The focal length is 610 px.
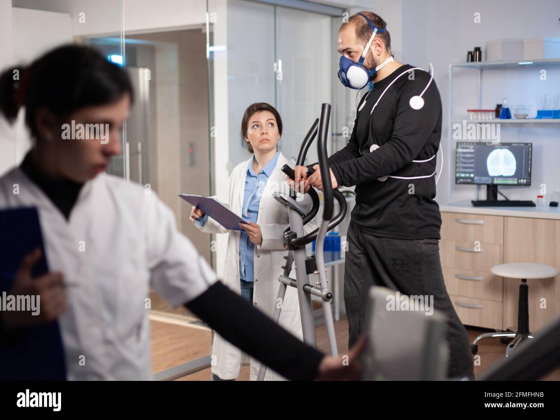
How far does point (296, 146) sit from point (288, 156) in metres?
0.12

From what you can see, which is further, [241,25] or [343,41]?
[241,25]

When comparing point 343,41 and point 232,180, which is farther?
point 232,180

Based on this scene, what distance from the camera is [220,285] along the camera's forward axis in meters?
0.84

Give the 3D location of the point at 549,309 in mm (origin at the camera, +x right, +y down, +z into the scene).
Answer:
(1520, 563, 3447)

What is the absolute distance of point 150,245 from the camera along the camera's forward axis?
763 millimetres

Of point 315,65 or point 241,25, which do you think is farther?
point 315,65

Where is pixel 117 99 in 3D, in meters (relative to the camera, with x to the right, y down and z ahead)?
(-0.20, -0.14, 0.75)

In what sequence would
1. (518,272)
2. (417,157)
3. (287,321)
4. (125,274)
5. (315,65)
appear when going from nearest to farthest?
(125,274) → (417,157) → (287,321) → (518,272) → (315,65)

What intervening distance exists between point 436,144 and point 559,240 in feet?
6.08

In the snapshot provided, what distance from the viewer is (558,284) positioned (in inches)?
134

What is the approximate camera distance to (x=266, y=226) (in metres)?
2.29

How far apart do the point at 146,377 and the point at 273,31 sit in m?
2.99

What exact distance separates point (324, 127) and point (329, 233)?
2.50 m

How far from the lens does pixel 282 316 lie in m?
2.41

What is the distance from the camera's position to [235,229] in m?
2.30

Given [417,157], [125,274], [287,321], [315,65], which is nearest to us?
[125,274]

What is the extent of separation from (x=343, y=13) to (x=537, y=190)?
1721 millimetres

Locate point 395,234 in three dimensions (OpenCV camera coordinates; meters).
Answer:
(0.36, 0.08, 1.92)

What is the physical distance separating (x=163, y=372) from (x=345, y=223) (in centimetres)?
177

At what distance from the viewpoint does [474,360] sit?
3.23 metres

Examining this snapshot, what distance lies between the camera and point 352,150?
2086 mm

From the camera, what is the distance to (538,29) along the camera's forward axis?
396 centimetres
